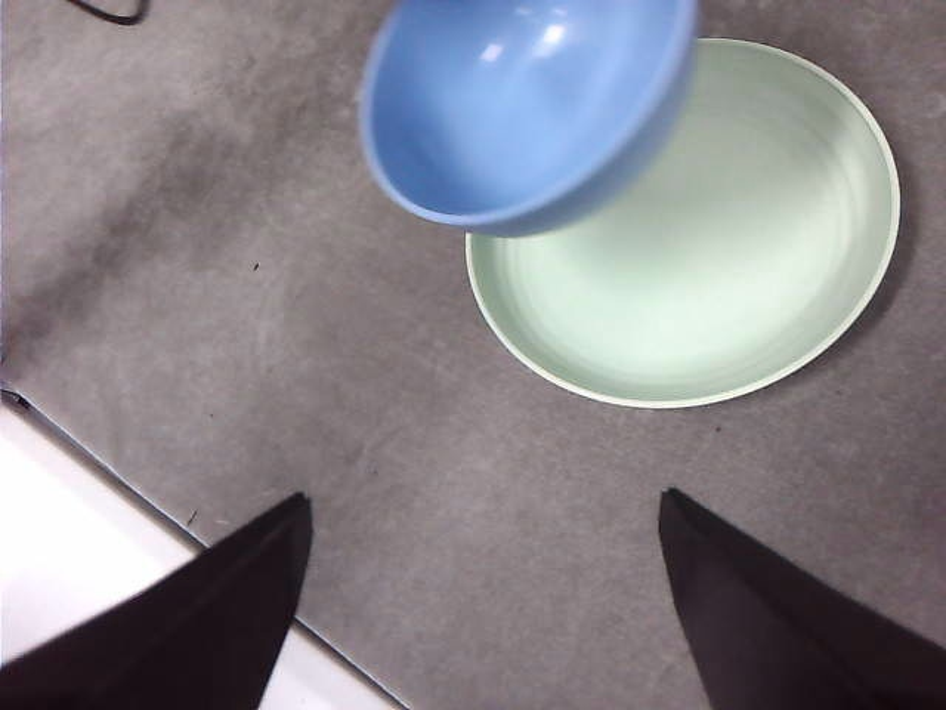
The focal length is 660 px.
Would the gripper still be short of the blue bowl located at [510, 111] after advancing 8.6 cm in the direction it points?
Yes.

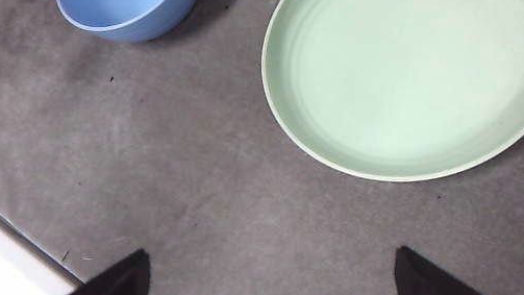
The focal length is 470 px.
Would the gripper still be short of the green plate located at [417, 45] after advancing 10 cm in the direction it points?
Yes.

